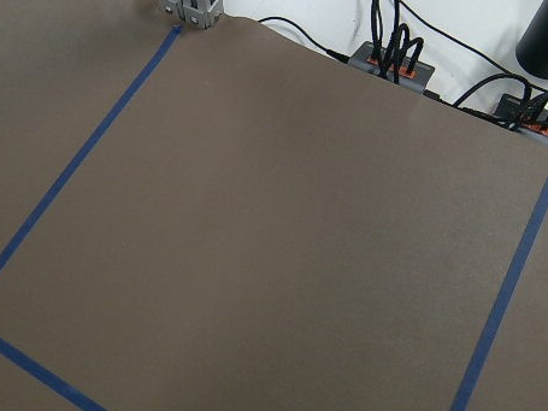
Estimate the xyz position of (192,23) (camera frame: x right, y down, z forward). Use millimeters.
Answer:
(-88, -196, 588)

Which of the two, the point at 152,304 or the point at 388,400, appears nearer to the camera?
the point at 388,400

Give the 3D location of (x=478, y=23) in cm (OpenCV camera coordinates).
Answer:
(26.3, -23.5, 72.6)

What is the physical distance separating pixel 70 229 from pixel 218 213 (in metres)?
0.138

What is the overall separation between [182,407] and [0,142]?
1.037ft

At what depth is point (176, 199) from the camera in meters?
0.514

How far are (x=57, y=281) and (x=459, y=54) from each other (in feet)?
1.783

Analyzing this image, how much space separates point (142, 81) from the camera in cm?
56.7

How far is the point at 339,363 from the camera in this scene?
1.495ft

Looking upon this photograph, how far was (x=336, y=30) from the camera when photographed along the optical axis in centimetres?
72.6

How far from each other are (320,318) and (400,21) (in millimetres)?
443

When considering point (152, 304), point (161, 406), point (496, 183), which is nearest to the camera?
point (161, 406)

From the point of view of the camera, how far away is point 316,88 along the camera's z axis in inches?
22.08

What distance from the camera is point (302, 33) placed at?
0.721 meters

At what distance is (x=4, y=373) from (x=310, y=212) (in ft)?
0.964

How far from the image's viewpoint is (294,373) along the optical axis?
453 millimetres

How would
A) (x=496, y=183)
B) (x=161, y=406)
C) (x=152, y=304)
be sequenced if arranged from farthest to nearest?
(x=496, y=183)
(x=152, y=304)
(x=161, y=406)

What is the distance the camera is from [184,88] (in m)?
0.563

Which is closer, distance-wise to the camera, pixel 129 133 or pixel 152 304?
pixel 152 304

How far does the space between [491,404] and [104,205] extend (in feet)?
1.200

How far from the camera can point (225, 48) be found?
1.909ft

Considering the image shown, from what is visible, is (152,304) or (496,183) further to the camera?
(496,183)

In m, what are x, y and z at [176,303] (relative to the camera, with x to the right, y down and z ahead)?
(-0.084, 0.084, 0.476)
